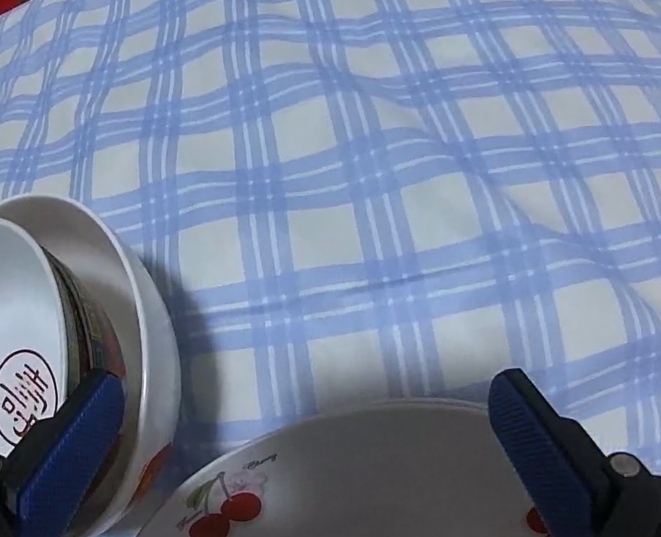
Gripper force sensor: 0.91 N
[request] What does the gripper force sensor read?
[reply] 0.91 N
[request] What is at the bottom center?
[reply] A white dish with a cherry design
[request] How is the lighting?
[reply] The lighting is somewhat dim, with soft shadows on the cloth.
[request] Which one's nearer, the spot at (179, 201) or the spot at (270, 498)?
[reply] the spot at (270, 498)
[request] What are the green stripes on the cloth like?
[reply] The stripes are blue, not green
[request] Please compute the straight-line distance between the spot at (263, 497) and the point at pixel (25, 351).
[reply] roughly 106 mm
